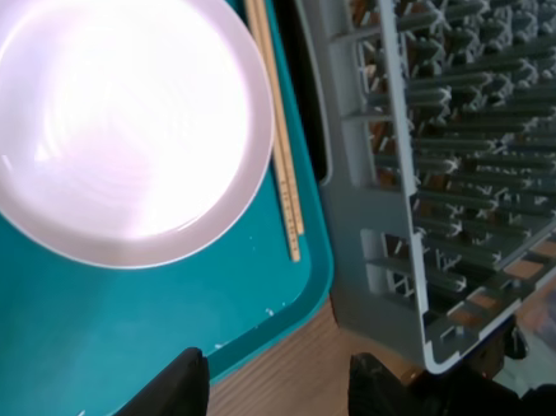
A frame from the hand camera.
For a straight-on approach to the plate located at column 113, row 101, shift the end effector 4.0 inches to the left and 1.1 inches up.
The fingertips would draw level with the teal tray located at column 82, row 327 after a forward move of 5.6 inches.
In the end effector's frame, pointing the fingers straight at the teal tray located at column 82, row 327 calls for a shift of 5.2 inches to the left and 4.3 inches down.
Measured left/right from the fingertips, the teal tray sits 5.2 inches to the left.
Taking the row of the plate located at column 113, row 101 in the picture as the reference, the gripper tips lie below it.
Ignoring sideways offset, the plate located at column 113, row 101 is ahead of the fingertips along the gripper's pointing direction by 7.5 inches.
